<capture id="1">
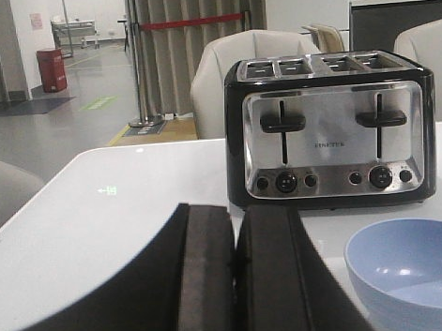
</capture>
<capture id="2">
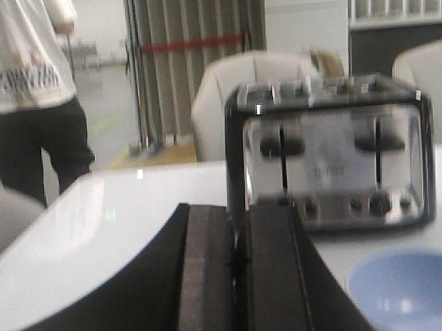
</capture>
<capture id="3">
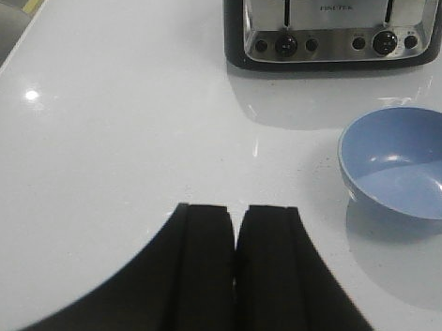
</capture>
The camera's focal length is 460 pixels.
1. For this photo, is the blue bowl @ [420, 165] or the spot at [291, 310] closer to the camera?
The spot at [291, 310]
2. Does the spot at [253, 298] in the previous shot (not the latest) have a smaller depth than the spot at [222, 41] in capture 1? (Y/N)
Y
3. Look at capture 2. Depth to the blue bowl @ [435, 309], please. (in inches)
Roughly 16.6 inches
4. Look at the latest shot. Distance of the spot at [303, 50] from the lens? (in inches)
Roughly 21.4 inches
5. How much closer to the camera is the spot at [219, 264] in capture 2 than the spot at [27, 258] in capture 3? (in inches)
13.1 inches
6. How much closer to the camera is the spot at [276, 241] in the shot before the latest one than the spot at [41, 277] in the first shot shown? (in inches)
16.5 inches
